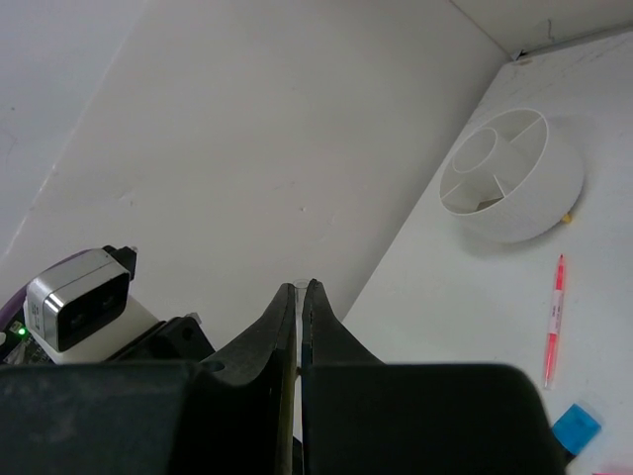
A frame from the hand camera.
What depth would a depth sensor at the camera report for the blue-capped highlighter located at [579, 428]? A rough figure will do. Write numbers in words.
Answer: thirty-two centimetres
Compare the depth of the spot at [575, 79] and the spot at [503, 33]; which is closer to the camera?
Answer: the spot at [575, 79]
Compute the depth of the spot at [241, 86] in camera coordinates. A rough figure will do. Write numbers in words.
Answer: sixty-four centimetres
